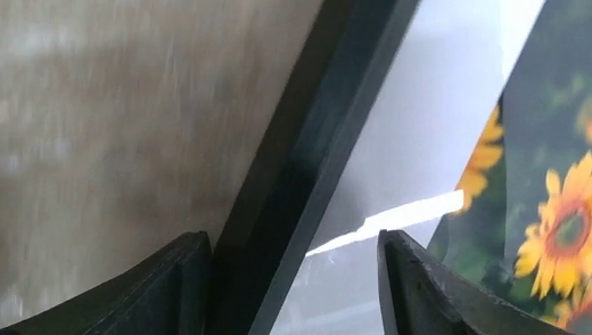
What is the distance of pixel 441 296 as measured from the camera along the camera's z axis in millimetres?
91

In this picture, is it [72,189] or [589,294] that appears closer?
[72,189]

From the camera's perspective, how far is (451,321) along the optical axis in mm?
79

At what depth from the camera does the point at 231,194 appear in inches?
5.92

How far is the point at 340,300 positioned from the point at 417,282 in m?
0.064

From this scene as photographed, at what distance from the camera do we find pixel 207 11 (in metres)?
0.133

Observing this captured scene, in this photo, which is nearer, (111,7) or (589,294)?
(111,7)

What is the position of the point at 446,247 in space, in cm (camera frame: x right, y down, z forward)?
(5.3, 2.8, 17.0)

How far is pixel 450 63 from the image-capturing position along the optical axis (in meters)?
0.152

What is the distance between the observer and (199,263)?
0.430 feet

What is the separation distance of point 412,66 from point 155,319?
0.101 m

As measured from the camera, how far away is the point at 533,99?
165mm

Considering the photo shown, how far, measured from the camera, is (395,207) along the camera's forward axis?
160 millimetres

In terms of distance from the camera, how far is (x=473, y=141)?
0.162 m

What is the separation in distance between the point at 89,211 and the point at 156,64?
0.148 ft

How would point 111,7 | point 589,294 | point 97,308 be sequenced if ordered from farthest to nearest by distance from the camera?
point 589,294
point 111,7
point 97,308

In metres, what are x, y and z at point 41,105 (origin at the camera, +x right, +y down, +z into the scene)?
(-0.065, -0.016, 0.128)

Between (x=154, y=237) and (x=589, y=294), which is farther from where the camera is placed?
(x=589, y=294)

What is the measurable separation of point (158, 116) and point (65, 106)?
0.023 m

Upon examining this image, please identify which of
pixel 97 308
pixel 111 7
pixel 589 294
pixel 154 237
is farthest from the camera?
pixel 589 294

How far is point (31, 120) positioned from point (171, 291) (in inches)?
2.38

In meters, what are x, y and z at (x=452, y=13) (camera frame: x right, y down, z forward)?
(0.048, -0.048, 0.147)

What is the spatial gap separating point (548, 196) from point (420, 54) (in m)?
0.079
